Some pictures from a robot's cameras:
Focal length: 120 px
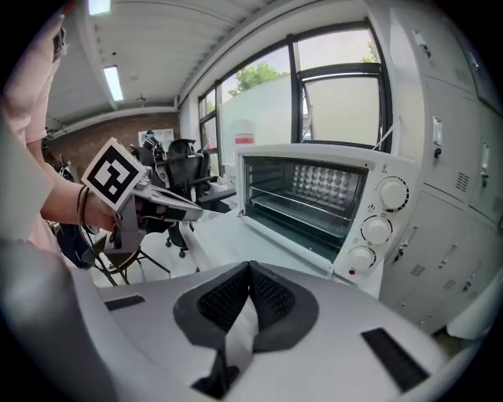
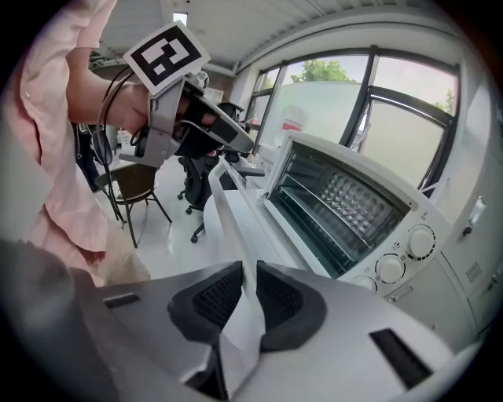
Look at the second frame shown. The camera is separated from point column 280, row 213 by 14.3 in.
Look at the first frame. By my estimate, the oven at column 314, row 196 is 17.6 in from the camera.
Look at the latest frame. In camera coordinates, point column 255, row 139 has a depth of 95.8 in.
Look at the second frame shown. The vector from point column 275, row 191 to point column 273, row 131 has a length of 77.6 in.
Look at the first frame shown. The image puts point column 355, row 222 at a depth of 6.6 in.
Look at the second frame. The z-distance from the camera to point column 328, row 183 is 17.3 in.
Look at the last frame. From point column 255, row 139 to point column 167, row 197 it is 82.4 in.
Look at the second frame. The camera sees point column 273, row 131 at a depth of 74.7 in.
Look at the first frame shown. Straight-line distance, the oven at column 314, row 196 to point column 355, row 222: 11.7 in.
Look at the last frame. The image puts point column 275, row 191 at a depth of 15.9 in.
